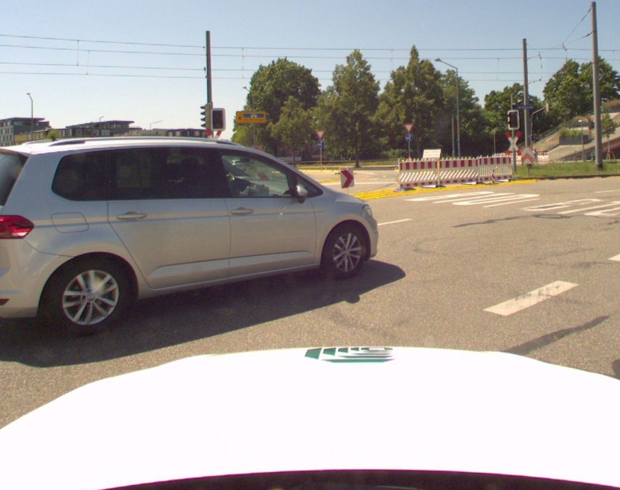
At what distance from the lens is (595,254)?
7240 mm

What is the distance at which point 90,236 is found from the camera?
4.62 meters

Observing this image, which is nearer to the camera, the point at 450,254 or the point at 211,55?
the point at 450,254

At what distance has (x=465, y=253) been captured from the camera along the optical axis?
7615 mm

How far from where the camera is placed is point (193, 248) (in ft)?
17.2

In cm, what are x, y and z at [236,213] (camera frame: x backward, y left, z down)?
(-546, 73, -33)

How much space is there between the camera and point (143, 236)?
492cm

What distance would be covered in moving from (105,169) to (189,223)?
90cm

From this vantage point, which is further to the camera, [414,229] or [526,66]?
[526,66]

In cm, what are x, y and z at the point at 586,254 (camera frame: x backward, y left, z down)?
(-722, -375, 11)

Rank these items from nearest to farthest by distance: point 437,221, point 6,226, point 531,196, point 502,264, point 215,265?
point 6,226, point 215,265, point 502,264, point 437,221, point 531,196

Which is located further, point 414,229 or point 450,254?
point 414,229

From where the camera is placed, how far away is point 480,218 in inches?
441

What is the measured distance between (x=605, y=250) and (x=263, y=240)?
4940mm

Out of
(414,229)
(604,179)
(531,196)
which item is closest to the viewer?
(414,229)

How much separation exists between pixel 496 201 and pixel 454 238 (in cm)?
618

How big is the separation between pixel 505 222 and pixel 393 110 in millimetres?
45313

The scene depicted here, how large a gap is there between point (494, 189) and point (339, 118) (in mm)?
40528

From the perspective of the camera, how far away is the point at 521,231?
9259mm

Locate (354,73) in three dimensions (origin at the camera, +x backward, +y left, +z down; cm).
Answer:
(-5786, -505, -1897)

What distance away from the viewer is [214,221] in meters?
5.34

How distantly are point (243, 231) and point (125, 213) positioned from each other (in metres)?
1.18

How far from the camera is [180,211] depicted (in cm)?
517
